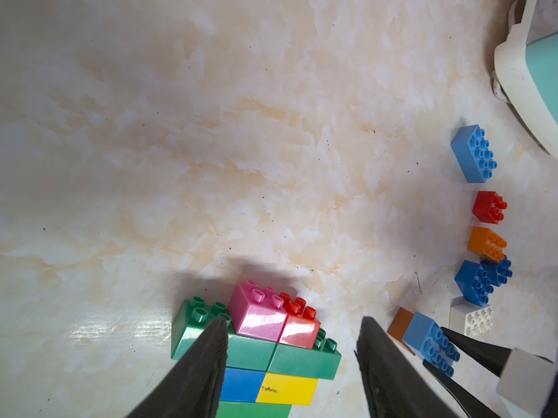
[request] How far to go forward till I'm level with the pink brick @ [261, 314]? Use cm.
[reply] 4.3 cm
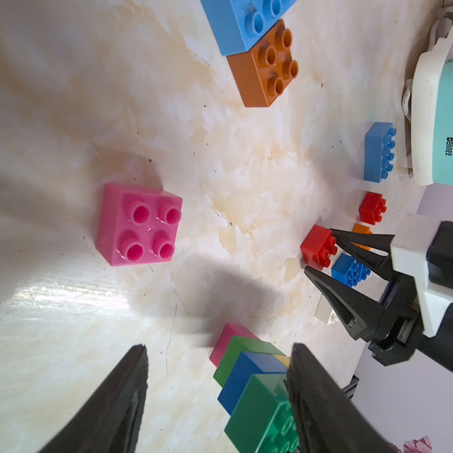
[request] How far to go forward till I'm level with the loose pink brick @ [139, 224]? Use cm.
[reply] 3.2 cm
